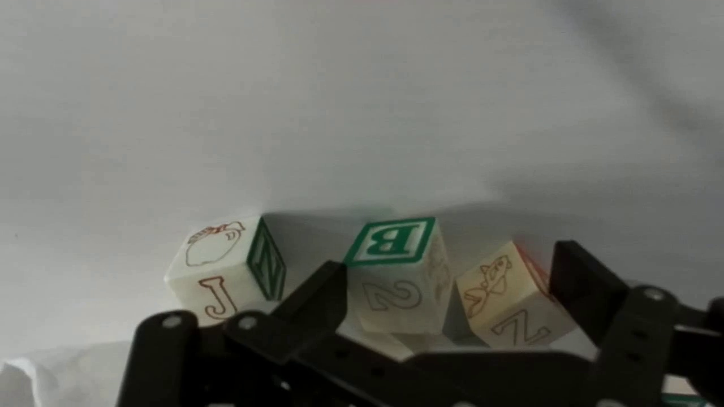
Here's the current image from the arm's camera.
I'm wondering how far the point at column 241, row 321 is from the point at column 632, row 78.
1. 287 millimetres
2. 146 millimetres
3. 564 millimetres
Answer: 2. 146 millimetres
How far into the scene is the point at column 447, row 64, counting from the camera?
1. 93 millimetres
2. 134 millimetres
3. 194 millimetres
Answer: 2. 134 millimetres
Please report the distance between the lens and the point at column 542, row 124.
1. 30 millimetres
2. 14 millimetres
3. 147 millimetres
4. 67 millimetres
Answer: 3. 147 millimetres
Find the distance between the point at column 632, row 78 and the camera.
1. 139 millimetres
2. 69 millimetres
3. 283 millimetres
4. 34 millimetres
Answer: 1. 139 millimetres
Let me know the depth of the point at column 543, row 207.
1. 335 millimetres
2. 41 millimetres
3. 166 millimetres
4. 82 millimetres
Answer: 3. 166 millimetres
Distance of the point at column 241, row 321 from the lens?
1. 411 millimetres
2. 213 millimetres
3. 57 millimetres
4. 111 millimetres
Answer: 4. 111 millimetres
